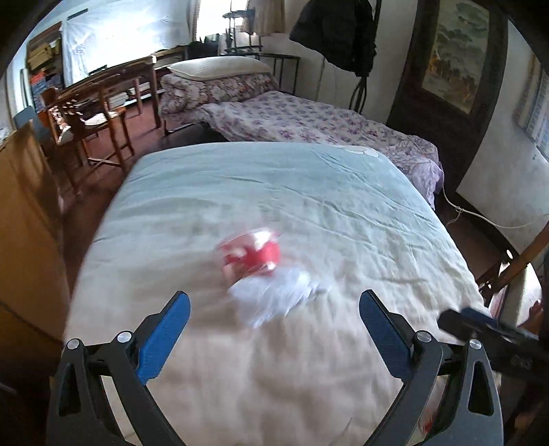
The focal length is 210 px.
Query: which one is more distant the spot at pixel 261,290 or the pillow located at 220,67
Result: Of the two, the spot at pixel 261,290 and the pillow located at 220,67, the farther is the pillow located at 220,67.
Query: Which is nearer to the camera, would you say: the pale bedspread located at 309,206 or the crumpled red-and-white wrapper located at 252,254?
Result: Between the pale bedspread located at 309,206 and the crumpled red-and-white wrapper located at 252,254, the one more in the foreground is the crumpled red-and-white wrapper.
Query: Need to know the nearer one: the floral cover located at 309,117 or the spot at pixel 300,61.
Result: Checking the floral cover located at 309,117 against the spot at pixel 300,61, the one with less depth is the floral cover located at 309,117.
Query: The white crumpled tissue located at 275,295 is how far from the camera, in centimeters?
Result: The white crumpled tissue located at 275,295 is at a depth of 13.9 centimeters.
